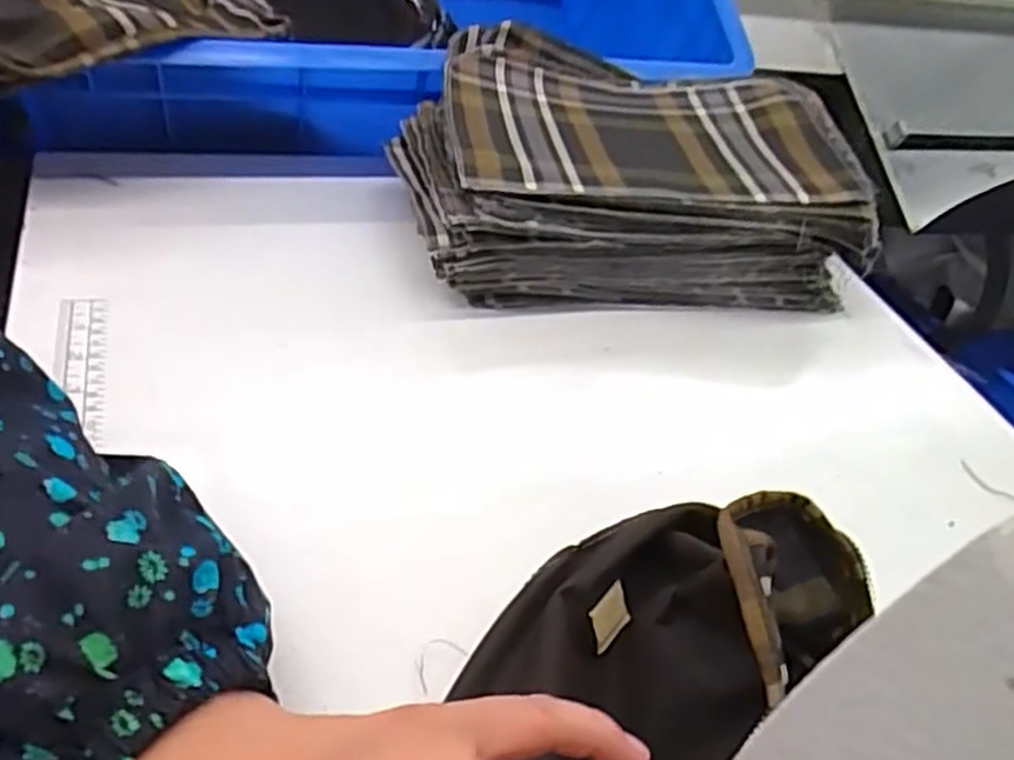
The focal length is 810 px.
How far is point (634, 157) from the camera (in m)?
0.49
